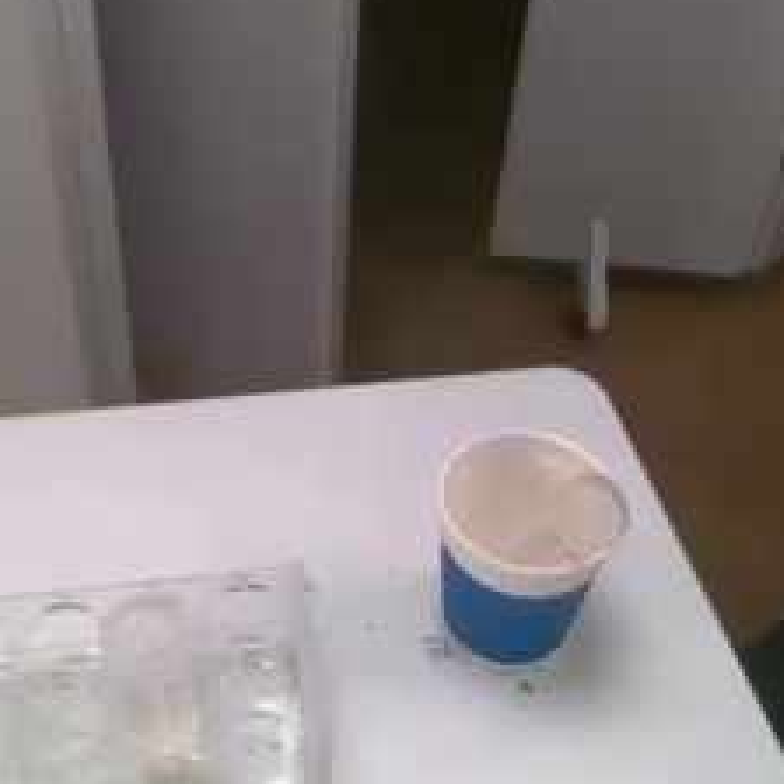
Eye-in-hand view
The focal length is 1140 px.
Query: How wide does the hand have to open to take the blue-and-white paper cup?
A. 12.9 cm B. 6.8 cm C. 3.6 cm
Result: B.
Query: I'm curious how long the blue-and-white paper cup is.
A. 14.3 cm B. 9.9 cm C. 20.8 cm
Result: B.
Query: Find the distance between the blue-and-white paper cup and the camera.
A. 96.5 cm B. 48.5 cm C. 192.1 cm D. 24.3 cm
Result: B.
